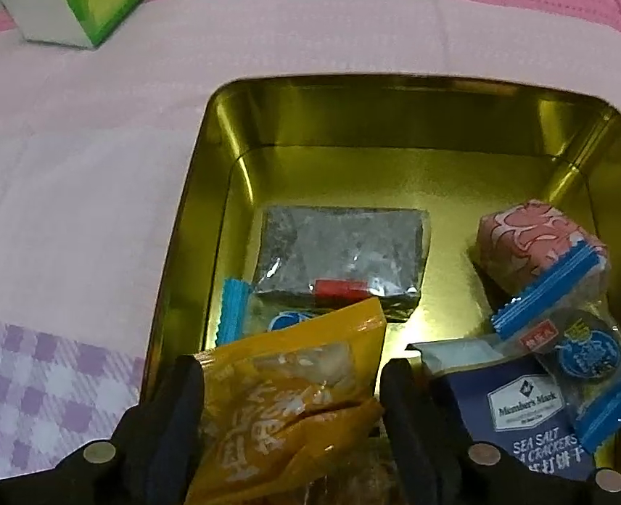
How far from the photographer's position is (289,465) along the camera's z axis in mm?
111

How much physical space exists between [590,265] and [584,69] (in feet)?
0.550

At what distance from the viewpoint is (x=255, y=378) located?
0.417ft

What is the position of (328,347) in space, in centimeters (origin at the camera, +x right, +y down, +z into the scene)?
(0.6, 2.8, 13.1)

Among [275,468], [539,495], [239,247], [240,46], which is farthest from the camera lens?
[240,46]

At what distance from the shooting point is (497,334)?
0.140 metres

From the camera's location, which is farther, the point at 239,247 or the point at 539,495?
the point at 239,247

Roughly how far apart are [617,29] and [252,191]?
0.916 ft

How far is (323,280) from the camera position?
0.153 meters

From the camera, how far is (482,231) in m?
0.165

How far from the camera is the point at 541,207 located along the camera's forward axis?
0.511 ft

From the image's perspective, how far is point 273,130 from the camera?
0.640 feet

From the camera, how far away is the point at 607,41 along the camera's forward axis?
0.226 m

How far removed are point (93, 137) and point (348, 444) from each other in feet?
0.693

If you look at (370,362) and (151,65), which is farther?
(151,65)

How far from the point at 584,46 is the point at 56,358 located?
0.346m

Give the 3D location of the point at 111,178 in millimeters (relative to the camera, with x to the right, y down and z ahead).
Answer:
(-103, -39, 213)

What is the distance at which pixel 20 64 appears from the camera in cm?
27.1

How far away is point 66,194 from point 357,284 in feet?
0.538

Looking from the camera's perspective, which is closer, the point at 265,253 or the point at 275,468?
the point at 275,468

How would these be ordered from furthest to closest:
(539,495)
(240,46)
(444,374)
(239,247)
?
(240,46) > (239,247) > (444,374) > (539,495)

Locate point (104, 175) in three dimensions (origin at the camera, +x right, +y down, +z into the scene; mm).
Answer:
(-108, -40, 214)

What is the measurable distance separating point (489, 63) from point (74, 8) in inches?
10.28
